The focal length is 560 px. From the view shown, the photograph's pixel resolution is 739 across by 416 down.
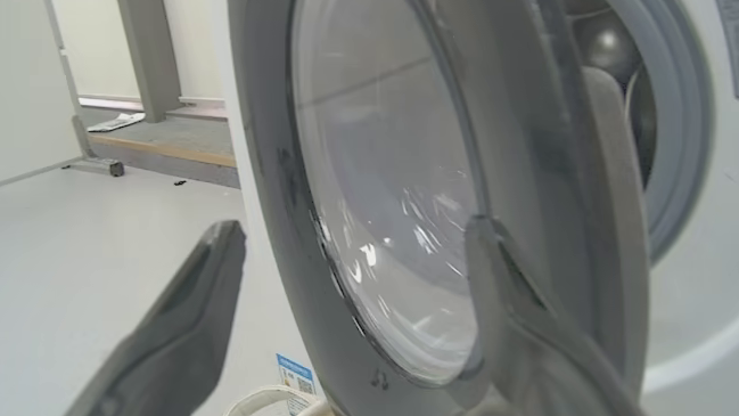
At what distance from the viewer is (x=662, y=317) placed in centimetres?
42.8

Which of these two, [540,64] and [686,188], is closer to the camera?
[540,64]

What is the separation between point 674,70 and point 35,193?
213.5cm

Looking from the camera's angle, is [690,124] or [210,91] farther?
[210,91]

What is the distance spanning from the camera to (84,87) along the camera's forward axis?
235.3 centimetres

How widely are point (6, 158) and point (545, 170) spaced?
88.76 inches

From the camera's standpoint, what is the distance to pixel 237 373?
3.181 ft

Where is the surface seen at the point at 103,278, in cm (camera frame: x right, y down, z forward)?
(-64.0, 16.9, 133.4)

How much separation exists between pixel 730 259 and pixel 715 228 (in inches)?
0.89

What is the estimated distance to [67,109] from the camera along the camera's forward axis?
2102 millimetres

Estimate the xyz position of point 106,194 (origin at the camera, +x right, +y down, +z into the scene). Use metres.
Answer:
(-0.906, -0.045, 1.890)

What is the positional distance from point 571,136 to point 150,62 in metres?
2.23

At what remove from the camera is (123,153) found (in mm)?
2112

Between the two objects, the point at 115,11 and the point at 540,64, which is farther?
the point at 115,11

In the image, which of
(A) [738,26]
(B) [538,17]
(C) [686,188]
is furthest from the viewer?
(C) [686,188]

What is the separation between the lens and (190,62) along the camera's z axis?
2.16 m

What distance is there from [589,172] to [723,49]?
10.12 inches

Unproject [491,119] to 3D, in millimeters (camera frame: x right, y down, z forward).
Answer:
(36, -27, 169)

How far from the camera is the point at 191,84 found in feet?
7.27

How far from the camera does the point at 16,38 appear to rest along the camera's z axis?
1883 mm

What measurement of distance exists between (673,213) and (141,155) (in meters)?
1.99

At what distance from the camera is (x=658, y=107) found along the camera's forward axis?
36.7 centimetres

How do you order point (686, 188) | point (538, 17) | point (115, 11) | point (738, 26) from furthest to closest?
point (115, 11), point (686, 188), point (738, 26), point (538, 17)
